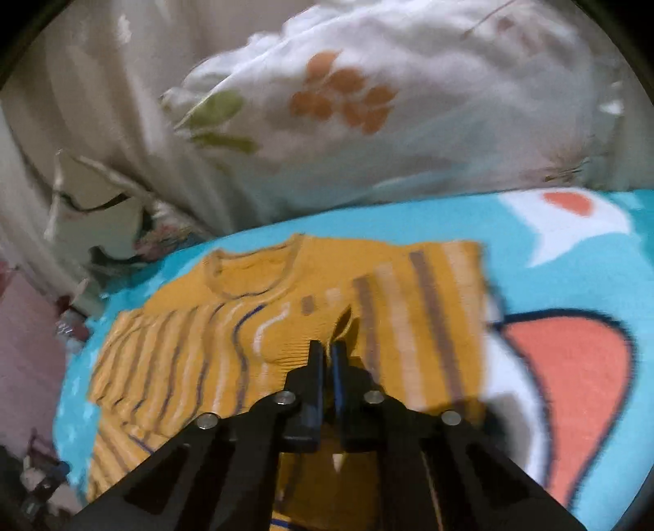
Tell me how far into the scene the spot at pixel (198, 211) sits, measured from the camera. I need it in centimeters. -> 38.1 centimeters.
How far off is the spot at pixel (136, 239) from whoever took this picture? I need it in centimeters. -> 32.8 centimeters.
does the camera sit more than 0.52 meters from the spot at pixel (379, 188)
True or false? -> False.
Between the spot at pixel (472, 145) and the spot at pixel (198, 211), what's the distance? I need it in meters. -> 0.403 meters.
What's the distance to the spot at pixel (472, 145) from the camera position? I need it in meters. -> 0.160 meters.
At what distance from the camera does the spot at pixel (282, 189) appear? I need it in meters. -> 0.260 meters.
